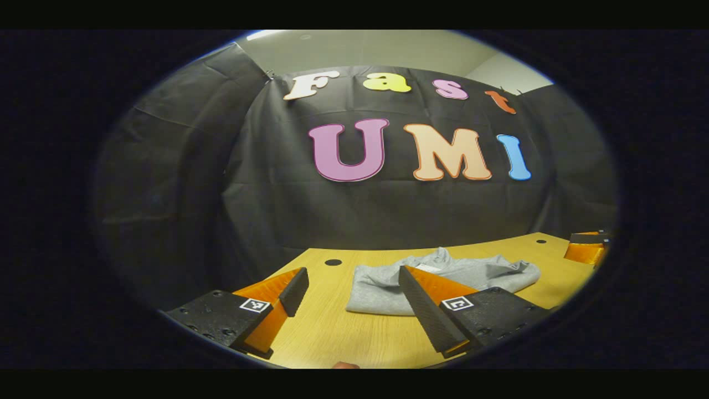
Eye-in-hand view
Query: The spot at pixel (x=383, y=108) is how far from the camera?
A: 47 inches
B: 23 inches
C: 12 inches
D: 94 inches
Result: B
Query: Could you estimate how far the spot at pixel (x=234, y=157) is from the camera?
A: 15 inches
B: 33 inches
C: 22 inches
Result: C
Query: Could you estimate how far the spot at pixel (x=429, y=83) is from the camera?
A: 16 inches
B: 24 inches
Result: B
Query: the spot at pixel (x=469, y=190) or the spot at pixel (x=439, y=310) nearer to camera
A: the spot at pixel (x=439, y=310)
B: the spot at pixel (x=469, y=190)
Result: A
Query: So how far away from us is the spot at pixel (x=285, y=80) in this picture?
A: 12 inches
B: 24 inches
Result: B
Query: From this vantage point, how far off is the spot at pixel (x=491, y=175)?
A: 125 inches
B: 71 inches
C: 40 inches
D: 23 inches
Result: D
